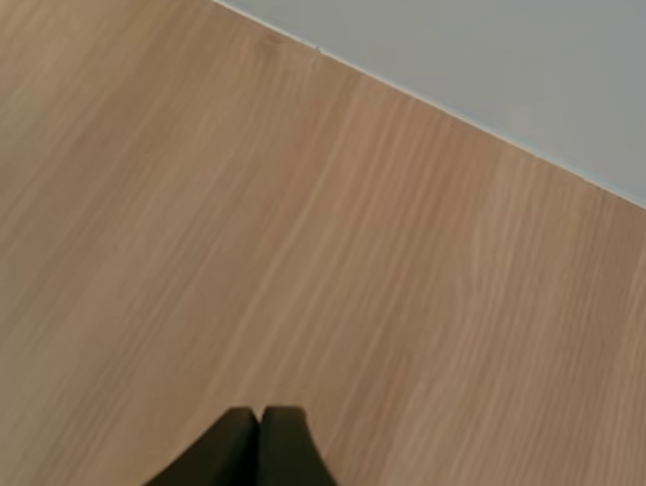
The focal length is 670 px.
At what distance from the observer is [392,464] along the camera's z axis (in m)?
0.271

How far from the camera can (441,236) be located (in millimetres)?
319

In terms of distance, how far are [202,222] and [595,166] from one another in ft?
0.648

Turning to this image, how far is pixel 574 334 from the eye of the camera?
0.310 metres

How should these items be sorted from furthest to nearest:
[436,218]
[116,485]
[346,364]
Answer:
1. [436,218]
2. [346,364]
3. [116,485]

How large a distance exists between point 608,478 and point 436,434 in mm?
79

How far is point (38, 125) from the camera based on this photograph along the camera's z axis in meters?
0.305

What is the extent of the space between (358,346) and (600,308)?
0.122m

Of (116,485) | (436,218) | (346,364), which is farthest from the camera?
(436,218)

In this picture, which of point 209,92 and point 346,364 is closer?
point 346,364

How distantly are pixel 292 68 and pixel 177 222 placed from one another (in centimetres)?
10.4

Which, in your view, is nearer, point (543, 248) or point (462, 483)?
point (462, 483)

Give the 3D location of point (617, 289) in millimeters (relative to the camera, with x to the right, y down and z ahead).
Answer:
(144, 23, 323)

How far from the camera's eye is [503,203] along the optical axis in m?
0.332

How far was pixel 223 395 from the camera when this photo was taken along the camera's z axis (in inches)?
10.67

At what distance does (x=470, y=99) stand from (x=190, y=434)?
20.6 cm

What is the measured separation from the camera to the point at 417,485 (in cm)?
26.9

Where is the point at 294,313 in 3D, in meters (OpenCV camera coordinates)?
(-0.012, 0.031, 0.290)

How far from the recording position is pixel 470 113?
34.2cm

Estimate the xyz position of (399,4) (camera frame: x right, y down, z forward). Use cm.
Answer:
(3.5, -10.7, 30.1)

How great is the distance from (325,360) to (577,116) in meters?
0.164

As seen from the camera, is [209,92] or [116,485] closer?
[116,485]

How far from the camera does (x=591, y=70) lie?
28.8 cm
